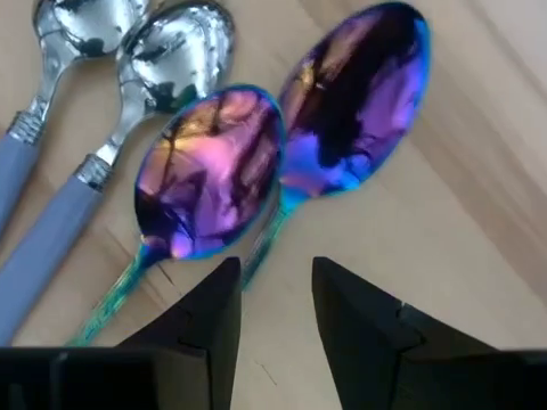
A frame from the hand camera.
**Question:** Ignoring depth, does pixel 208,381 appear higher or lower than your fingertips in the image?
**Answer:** Lower

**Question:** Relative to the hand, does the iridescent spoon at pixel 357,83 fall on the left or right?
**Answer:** Right

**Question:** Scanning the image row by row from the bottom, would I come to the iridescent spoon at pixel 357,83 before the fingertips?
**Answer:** No

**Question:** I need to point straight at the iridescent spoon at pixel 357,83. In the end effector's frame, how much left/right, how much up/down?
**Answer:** 24 millimetres to the right; 51 millimetres up

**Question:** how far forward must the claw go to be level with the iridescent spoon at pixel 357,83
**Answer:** Around 25 millimetres

